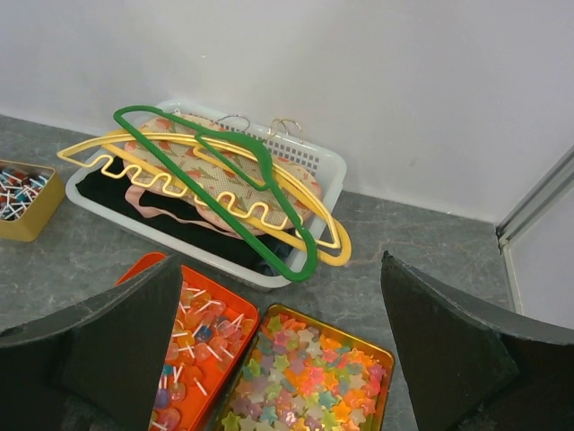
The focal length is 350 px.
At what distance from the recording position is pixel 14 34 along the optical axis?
58.7cm

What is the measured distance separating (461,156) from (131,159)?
0.518 meters

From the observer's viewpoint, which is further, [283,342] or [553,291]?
[553,291]

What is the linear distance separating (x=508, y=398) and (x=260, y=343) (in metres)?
0.403

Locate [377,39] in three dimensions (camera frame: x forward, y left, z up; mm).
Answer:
(473, -125, 239)

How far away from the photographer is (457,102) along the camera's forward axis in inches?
20.15

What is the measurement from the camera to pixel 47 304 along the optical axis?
0.479 meters

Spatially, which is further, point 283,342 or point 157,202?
point 157,202

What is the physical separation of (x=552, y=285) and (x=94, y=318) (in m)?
0.618

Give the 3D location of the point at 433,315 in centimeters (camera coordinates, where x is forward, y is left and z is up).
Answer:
(9.8, -4.2, -2.8)

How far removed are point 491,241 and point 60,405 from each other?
0.685m

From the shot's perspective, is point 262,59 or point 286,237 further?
point 262,59

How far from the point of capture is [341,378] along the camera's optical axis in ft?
1.435

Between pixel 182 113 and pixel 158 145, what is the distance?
0.309 ft

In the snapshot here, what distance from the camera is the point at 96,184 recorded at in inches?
19.40

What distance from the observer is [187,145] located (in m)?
0.554

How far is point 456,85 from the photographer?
1.621 ft

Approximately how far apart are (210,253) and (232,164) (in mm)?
136

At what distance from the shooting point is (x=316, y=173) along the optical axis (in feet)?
1.896

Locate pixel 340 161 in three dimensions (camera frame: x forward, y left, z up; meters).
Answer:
(0.553, -0.087, 0.087)

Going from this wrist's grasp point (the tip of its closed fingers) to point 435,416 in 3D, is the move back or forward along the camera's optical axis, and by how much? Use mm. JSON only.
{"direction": "back", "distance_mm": 51}

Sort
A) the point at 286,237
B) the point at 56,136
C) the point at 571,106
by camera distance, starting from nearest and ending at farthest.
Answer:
the point at 286,237 < the point at 571,106 < the point at 56,136

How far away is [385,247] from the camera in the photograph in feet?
1.936

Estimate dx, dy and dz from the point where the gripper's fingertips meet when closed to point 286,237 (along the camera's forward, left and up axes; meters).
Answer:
(0.294, -0.003, -0.006)

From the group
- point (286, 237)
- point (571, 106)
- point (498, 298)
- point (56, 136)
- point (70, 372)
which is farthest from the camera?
point (56, 136)

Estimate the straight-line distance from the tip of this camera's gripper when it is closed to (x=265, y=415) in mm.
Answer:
334

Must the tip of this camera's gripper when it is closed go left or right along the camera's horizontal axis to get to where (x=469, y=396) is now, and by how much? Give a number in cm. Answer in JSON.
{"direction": "right", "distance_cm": 4.4}
